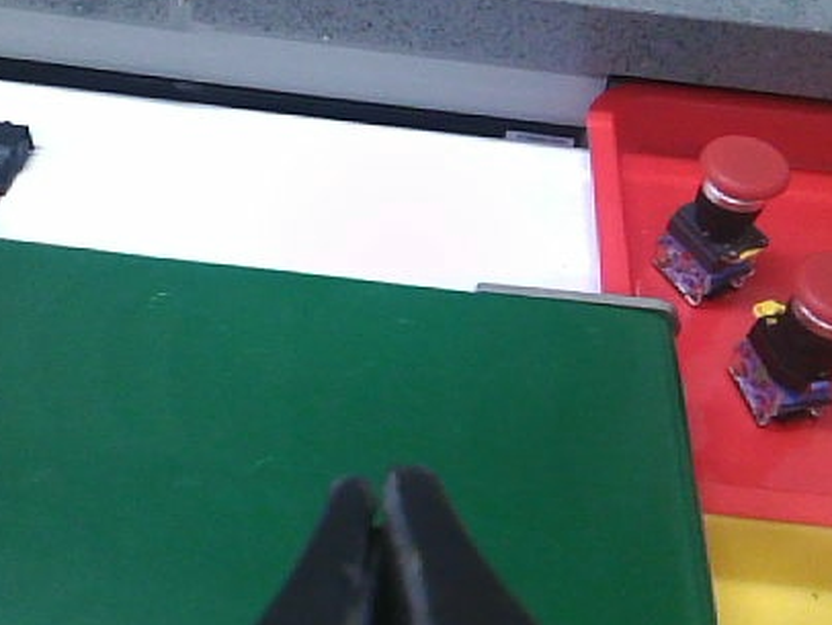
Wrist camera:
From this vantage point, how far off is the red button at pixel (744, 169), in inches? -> 17.1 inches or so.
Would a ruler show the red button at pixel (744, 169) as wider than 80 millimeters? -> no
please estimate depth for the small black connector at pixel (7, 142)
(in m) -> Approximately 0.507 meters.
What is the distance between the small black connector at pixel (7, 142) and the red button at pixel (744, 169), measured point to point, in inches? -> approx 13.9 inches
